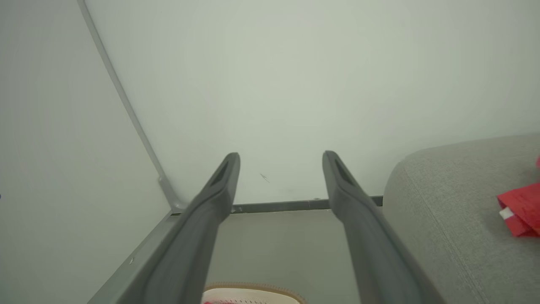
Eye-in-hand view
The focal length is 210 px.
The spot at (247, 73) appears at a camera distance of 27 inches.
Of the two, the spot at (237, 231) and the spot at (317, 58), the farther is the spot at (237, 231).
The camera sees the spot at (334, 264) at a depth of 26 inches.
Weighing the spot at (226, 105) against the spot at (389, 200) for camera distance, the nearer is the spot at (389, 200).
The distance from the camera to the spot at (312, 100) comes out to 27 inches.
A straight line from the spot at (247, 73) to the spot at (389, 200) would be 22 inches long.
The 3D distance between the spot at (334, 264) and the spot at (226, 105) comes to 26 inches.
